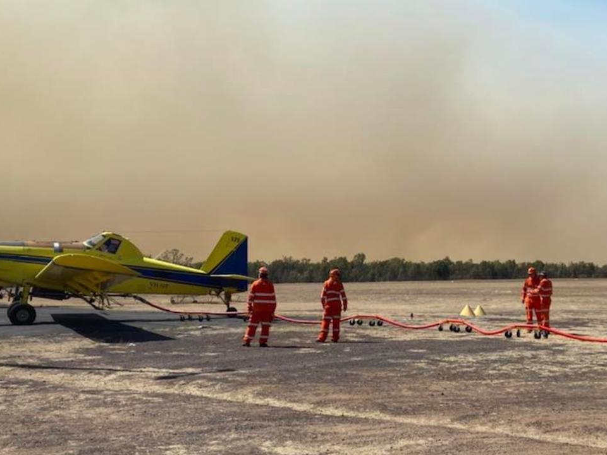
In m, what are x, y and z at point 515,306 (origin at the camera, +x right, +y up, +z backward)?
(11.79, -4.38, -37.23)

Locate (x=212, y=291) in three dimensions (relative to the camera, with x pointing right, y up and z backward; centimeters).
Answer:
(-368, -261, -2744)

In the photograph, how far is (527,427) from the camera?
25.4 ft

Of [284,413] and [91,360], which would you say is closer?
[284,413]

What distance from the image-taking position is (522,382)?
35.4ft

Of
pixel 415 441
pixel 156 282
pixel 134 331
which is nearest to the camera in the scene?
pixel 415 441

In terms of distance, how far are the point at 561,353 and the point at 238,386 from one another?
7.74m

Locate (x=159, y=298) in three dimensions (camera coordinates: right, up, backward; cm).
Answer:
(-1062, -526, -5001)

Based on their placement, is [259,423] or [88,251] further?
[88,251]

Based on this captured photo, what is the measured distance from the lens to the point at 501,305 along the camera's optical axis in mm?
37963

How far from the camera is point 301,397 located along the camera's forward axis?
9721mm

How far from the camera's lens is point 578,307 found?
114 feet

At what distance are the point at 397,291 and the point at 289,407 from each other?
5432 cm

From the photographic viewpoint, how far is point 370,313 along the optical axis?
30.7 meters

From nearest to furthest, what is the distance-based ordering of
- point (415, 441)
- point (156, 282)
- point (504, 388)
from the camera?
point (415, 441), point (504, 388), point (156, 282)

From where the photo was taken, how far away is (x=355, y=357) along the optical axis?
14.2 metres

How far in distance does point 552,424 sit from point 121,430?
4.98 m

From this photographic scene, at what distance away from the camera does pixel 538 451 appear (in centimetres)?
666

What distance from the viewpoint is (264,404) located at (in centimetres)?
929

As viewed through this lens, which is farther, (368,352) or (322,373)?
(368,352)

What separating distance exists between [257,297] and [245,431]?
29.2 ft

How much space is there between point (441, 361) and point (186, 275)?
14.4m

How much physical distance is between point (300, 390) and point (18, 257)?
15180 millimetres
